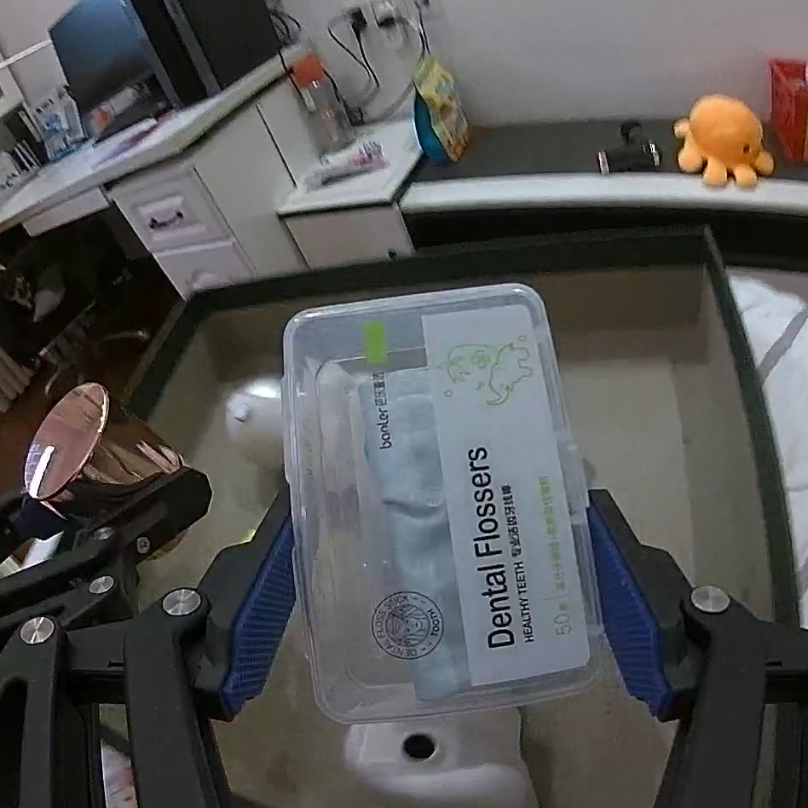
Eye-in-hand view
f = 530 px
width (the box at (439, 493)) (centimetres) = 5.9
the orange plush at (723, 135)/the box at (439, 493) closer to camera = box
